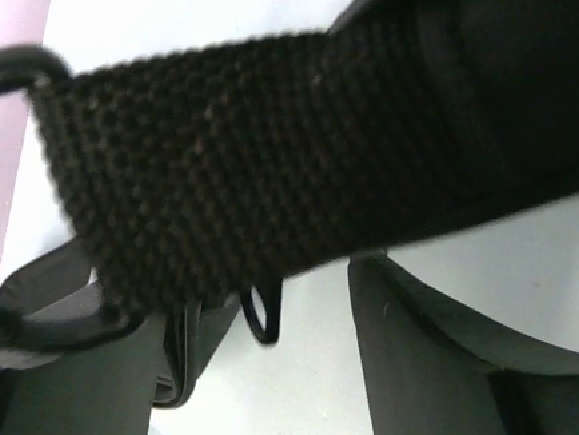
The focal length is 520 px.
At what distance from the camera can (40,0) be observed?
589 mm

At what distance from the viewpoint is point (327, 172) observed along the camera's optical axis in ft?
0.314

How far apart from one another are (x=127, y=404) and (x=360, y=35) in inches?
3.33

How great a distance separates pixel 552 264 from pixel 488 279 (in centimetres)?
2.6

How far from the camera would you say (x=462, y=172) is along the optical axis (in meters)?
0.096

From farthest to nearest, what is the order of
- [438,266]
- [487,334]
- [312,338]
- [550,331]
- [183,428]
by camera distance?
[183,428]
[312,338]
[438,266]
[550,331]
[487,334]

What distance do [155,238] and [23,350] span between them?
0.088 ft

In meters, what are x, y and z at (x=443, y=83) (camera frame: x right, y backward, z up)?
(0.027, -0.093, 0.024)

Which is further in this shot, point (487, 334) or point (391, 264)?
point (391, 264)

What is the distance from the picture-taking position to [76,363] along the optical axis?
74 millimetres

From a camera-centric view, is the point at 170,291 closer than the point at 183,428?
Yes

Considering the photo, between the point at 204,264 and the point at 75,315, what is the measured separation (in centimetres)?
2.5

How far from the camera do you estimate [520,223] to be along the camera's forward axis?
22.2 centimetres

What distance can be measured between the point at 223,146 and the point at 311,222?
0.069ft

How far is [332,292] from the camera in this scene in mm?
278

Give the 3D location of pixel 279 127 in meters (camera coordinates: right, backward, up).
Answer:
(-0.002, -0.094, 0.017)

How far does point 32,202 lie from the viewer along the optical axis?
0.532 m

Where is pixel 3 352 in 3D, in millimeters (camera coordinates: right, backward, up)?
(-42, -73, -20)

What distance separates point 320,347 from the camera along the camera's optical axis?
0.915 ft

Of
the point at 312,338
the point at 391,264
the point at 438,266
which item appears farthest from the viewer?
the point at 312,338

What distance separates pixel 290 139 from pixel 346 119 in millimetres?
11

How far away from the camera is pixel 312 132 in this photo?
9.5 centimetres

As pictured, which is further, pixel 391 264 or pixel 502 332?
pixel 391 264
